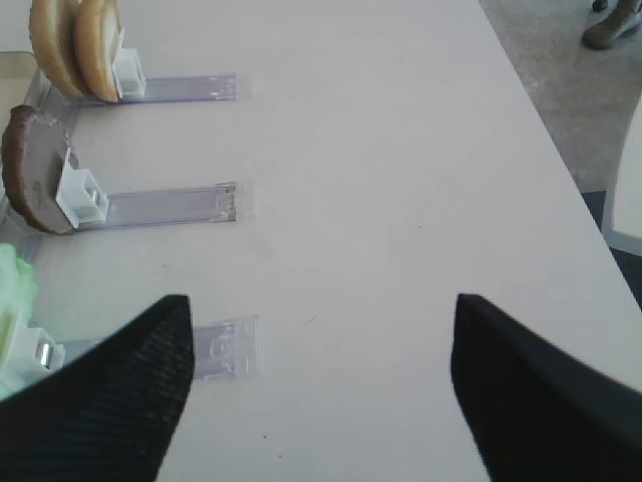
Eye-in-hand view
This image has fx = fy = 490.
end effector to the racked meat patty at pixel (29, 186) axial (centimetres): 19.9
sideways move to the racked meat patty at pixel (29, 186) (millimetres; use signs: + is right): -186
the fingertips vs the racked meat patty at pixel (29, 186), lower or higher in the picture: lower
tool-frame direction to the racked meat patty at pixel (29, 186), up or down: down
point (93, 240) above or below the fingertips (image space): above
